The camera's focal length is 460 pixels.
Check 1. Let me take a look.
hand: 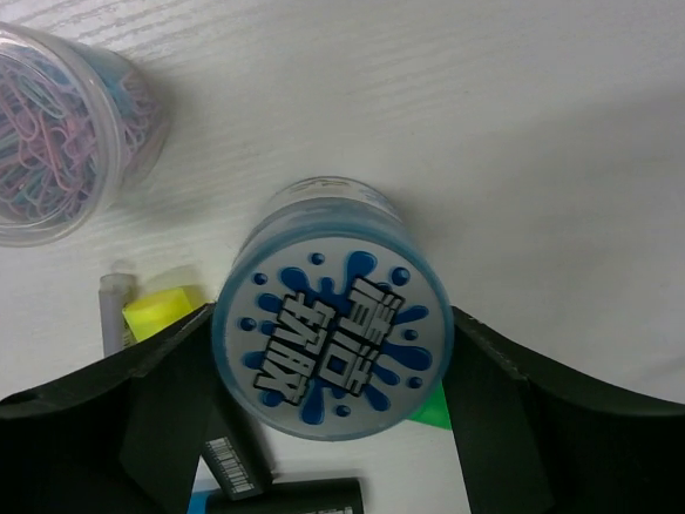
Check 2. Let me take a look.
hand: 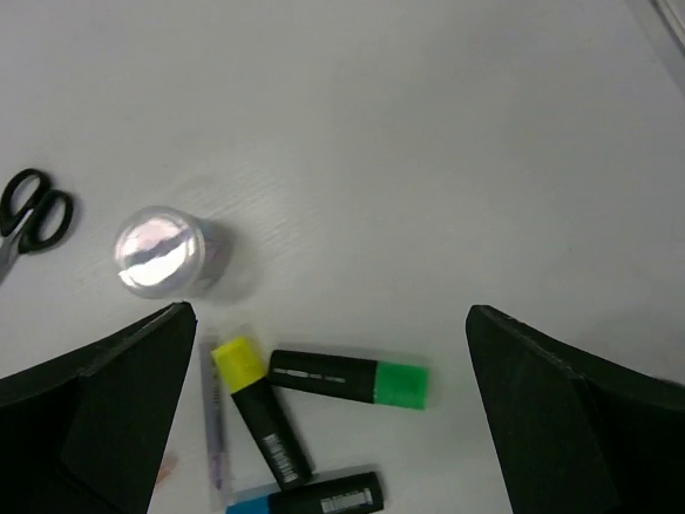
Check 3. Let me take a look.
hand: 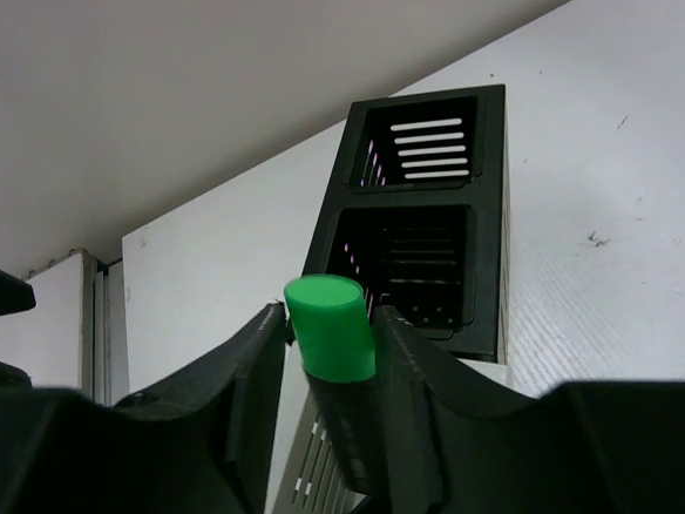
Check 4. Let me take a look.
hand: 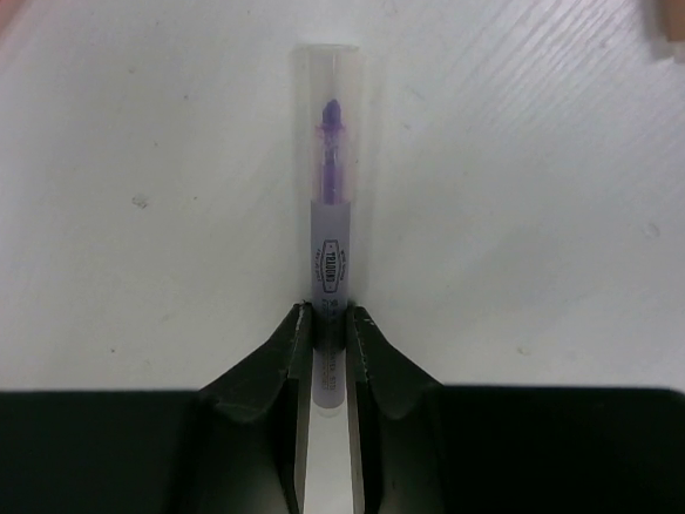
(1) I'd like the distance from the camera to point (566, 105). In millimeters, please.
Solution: 118
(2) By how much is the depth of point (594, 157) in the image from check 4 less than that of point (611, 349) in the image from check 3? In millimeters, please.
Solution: 189
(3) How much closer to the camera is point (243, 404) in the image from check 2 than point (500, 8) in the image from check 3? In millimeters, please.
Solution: 248
